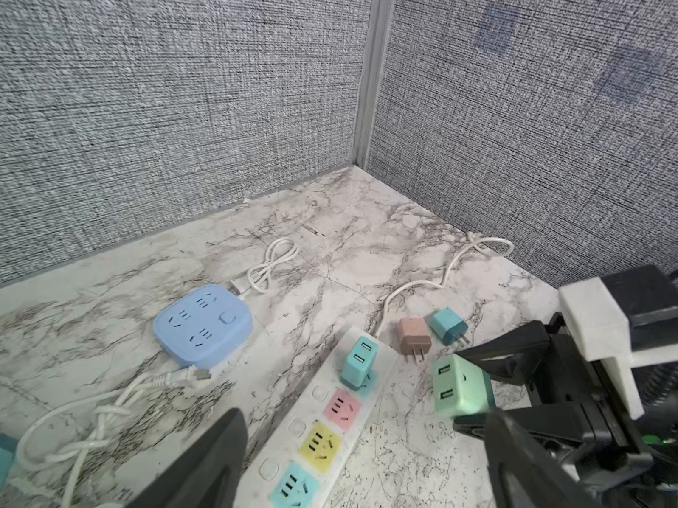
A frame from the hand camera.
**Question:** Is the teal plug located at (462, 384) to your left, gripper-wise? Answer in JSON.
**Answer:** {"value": false}

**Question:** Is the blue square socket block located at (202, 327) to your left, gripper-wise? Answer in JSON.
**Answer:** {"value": true}

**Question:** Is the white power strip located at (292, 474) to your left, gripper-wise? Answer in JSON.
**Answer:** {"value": true}

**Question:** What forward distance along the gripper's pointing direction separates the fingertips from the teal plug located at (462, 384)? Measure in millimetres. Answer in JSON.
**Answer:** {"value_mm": 81}

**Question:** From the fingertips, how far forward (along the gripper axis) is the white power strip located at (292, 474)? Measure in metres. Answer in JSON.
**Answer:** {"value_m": 0.092}

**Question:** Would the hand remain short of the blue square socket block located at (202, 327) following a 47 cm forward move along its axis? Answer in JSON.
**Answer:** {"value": false}

